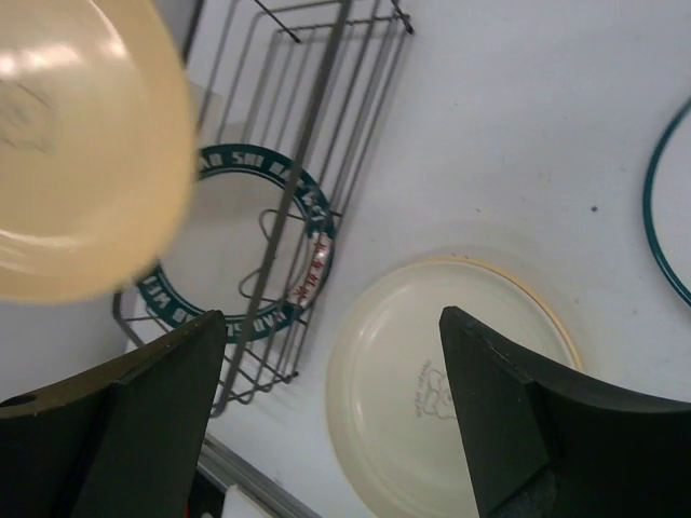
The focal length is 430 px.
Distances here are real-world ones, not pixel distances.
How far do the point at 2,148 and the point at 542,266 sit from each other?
0.33 m

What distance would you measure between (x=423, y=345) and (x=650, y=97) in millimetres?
232

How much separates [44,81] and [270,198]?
0.20 meters

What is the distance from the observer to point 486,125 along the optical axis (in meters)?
0.34

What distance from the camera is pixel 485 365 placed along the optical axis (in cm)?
10.1

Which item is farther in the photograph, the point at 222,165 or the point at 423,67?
the point at 423,67

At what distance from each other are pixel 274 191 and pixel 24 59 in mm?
206

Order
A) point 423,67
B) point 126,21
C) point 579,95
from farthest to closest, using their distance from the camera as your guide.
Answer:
1. point 423,67
2. point 579,95
3. point 126,21

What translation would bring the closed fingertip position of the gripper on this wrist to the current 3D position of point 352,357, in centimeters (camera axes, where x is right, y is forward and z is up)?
(1.0, 23.7, -6.7)

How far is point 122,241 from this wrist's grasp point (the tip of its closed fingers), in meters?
0.14

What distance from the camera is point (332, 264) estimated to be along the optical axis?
16.75 inches

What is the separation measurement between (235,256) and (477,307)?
0.21 metres

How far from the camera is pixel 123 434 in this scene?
0.08 m

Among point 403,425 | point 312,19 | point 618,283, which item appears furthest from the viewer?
point 312,19

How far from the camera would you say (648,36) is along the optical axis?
275mm

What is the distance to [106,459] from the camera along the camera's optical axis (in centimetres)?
7.6

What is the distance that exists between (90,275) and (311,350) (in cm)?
24.3

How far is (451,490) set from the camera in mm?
315

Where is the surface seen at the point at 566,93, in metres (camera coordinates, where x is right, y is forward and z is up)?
(0.157, 0.303, 0.121)

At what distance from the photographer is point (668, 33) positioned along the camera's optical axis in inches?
10.56

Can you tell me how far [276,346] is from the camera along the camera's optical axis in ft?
1.51

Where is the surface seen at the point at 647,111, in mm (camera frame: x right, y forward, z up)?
(192, 270, 96)

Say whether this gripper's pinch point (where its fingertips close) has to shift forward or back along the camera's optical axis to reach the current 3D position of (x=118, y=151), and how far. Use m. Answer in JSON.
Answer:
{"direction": "forward", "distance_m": 0.068}

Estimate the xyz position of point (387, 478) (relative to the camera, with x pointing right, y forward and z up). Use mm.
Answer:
(33, 354, -181)

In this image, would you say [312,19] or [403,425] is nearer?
[403,425]

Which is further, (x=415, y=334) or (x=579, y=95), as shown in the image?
(x=415, y=334)

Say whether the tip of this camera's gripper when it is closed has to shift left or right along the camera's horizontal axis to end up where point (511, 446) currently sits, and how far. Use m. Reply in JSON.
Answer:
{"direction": "right", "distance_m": 0.039}
